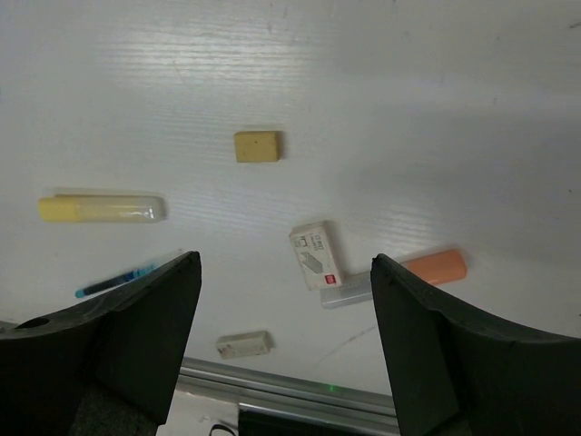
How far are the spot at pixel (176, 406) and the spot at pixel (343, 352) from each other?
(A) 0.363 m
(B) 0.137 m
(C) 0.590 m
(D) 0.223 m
(D) 0.223 m

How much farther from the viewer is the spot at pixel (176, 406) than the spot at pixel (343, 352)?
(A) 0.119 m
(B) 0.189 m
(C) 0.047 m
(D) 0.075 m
(D) 0.075 m

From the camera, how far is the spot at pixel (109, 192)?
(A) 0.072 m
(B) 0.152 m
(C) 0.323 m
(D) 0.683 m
(C) 0.323 m

